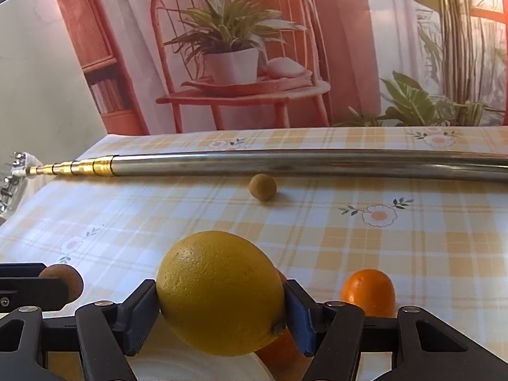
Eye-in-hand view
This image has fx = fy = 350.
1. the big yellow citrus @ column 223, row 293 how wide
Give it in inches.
Approx. 2 in.
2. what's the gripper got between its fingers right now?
a yellow, lemon-like fruit
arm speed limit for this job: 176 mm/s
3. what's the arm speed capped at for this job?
176 mm/s
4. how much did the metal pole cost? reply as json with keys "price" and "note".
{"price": null, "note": "can't tell the price from a photo"}
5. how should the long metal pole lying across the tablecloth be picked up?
grip it firmly near its middle so it stays balanced, and lift it slowly so the ends don't swing into anything.
